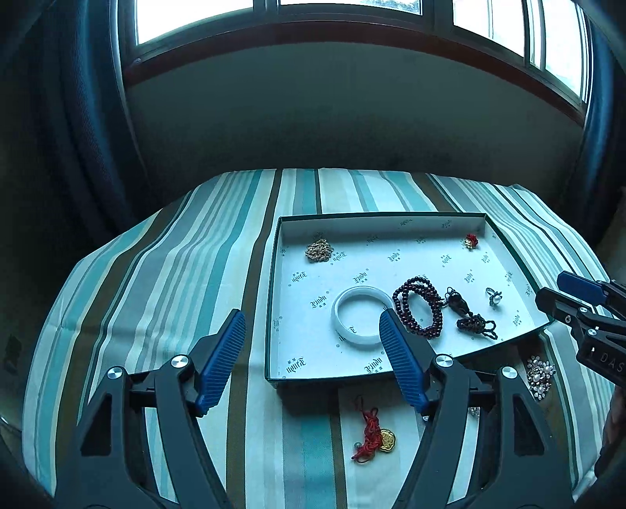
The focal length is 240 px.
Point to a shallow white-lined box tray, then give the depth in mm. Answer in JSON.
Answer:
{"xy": [273, 298], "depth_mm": 234}

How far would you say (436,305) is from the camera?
23.1 centimetres

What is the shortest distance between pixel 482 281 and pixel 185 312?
14.92 inches

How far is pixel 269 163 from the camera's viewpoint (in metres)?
0.740

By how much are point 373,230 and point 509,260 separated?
216mm

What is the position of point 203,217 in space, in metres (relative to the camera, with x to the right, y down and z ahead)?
(-0.206, -0.068, 0.416)

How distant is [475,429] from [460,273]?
19.9 centimetres

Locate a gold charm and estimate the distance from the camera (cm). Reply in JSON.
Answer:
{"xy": [374, 435], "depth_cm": 14.9}

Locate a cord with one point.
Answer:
(470, 319)

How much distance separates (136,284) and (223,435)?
0.245 metres

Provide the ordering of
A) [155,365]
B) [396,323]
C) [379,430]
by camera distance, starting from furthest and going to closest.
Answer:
[155,365], [379,430], [396,323]

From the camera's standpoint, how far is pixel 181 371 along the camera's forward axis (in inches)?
2.61

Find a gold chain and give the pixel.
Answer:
(320, 251)

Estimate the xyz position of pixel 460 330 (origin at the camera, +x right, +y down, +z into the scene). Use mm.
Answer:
(162, 84, 218)

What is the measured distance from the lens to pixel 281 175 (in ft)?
1.704

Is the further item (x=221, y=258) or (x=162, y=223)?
(x=162, y=223)

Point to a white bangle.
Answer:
(362, 317)

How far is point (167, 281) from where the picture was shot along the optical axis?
283mm

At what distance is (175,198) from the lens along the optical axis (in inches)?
31.70

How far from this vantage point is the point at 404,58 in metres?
0.494

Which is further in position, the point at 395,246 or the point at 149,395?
the point at 395,246

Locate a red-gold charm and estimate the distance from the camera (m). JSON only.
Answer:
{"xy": [472, 241], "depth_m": 0.309}

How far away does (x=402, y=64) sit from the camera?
50.9 centimetres
